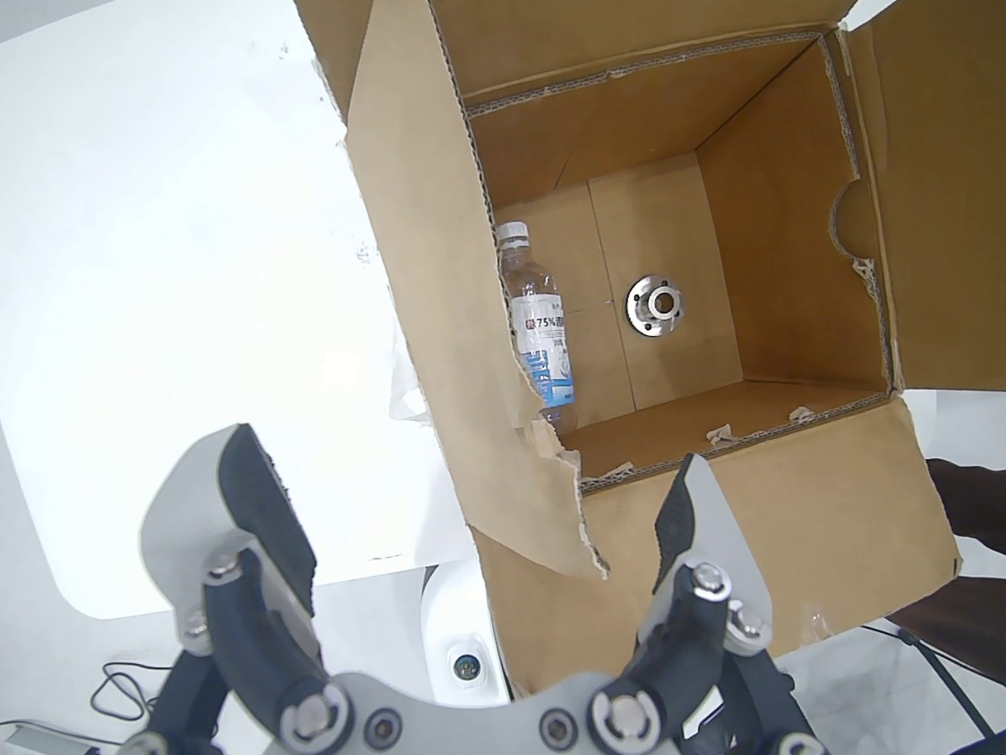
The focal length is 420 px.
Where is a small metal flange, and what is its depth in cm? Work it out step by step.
Position in the image: (654, 301)
Opposite edges: (633, 285), (675, 326)
Size in the image = sqrt((675 - 633)**2 + (326 - 285)**2) = 59 px
True size ~ 5.7 cm
Depth = focal length * true size / size in the image = 420 * 5.7 / 59 = 40.6 cm
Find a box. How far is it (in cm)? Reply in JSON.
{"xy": [839, 200], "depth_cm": 25.8}
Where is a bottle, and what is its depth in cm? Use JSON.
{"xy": [531, 289], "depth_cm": 33.1}
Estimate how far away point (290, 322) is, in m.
0.388
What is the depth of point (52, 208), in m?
0.357
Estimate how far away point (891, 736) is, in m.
1.215
